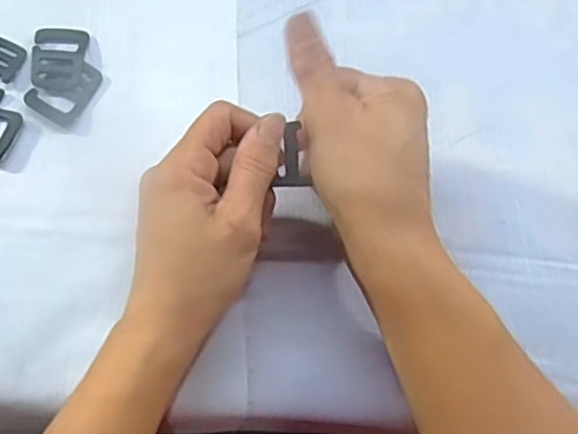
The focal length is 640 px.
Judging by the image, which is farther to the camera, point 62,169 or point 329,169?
point 62,169

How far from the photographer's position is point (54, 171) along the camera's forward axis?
34.7 cm

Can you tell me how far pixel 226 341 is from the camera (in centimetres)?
33.4

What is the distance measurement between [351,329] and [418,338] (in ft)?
0.17

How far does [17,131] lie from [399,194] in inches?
8.31

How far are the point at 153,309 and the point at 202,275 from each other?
2.7cm

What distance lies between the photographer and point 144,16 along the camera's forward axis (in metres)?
0.39

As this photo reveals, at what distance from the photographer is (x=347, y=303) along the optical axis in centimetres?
35.1

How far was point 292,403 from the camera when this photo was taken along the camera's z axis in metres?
0.33

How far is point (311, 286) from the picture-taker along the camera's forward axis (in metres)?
0.35

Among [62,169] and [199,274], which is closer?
[199,274]

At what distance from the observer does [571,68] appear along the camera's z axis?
42.4cm

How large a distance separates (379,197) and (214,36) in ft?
0.53

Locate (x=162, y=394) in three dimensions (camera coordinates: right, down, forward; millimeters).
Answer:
(-58, 80, 286)

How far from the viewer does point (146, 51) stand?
1.240 feet

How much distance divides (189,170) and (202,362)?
0.341 feet

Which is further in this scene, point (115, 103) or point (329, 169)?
point (115, 103)

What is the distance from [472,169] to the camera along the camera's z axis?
1.285 feet

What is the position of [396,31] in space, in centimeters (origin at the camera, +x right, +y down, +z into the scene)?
(6.1, -11.2, 41.0)

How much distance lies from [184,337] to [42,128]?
0.519 feet

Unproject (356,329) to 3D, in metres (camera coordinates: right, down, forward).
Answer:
(0.031, 0.058, 0.348)
